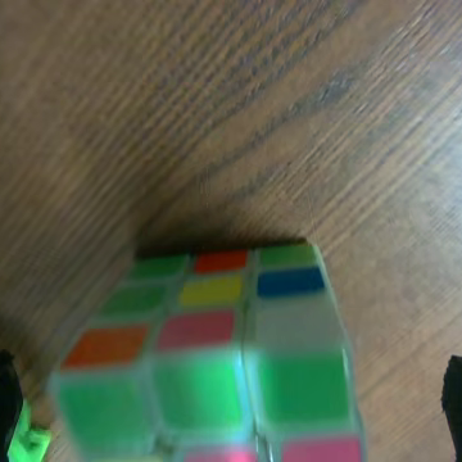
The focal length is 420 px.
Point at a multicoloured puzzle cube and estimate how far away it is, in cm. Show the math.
Pixel: (203, 377)
Endpoints: (68, 352), (350, 352)
Apparent size = 350 − 68 = 282 px
Real size ≈ 5.6 cm
Depth = focal length × real size / apparent size = 420 × 5.6 / 282 = 8.3 cm
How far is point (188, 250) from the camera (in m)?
0.13
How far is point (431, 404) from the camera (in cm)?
13.9
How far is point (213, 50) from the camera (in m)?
0.11
